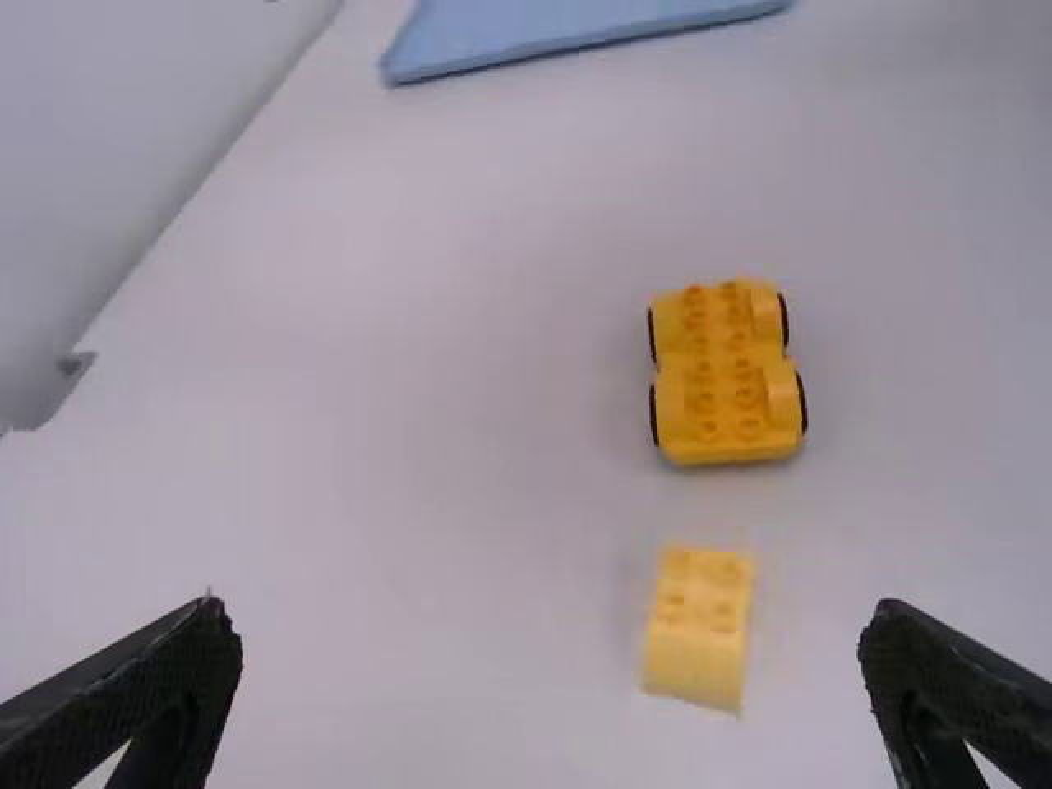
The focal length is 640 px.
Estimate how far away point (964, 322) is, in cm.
28.1
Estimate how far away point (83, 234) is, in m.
0.497
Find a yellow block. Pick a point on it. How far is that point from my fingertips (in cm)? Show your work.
Where the fingertips would meet: at (543, 633), depth ≈ 9.5 cm
Yellow block: at (699, 612), depth ≈ 21.3 cm
Forward = object depth - fingertip depth = 21.3 - 9.5 = 11.8 cm
Right of the fingertips ≈ 5.2 cm
Down from the fingertips ≈ 3.6 cm
Straight-line distance = √(forward² + right² + down²) = √(11.8² + 5.2² + 3.6²) = 13.4 cm
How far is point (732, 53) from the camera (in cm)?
47.4
